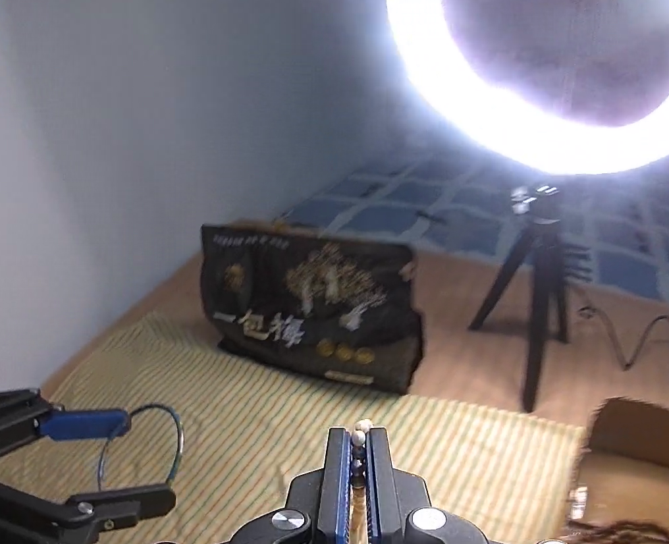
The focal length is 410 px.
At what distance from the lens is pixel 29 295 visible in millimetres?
434

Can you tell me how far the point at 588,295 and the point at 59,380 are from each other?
0.726 meters

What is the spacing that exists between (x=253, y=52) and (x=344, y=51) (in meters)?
0.317

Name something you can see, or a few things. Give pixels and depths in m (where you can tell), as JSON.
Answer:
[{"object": "black tripod", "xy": [540, 306], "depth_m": 0.323}, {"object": "bangle", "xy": [176, 438]}, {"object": "ring light", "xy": [560, 29]}]

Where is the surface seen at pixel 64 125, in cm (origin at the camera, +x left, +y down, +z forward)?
(36.1, -21.2, 43.3)

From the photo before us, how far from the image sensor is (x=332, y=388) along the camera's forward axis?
39.0 cm

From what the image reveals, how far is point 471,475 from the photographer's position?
0.283 metres

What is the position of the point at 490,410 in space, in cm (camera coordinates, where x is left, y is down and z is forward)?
(-14.1, 12.2, 33.1)

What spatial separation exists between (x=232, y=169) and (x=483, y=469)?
63.8 centimetres

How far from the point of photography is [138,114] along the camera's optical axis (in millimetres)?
530

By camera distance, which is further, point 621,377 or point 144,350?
point 144,350

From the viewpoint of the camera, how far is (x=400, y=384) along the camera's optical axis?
0.362 metres

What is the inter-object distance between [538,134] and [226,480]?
14.96 inches

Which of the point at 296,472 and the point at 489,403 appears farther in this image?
the point at 489,403

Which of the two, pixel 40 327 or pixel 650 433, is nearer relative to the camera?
pixel 650 433

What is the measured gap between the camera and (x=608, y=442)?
0.261 meters

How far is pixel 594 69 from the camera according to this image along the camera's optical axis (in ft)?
0.731

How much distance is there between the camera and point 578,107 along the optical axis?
24.3 centimetres
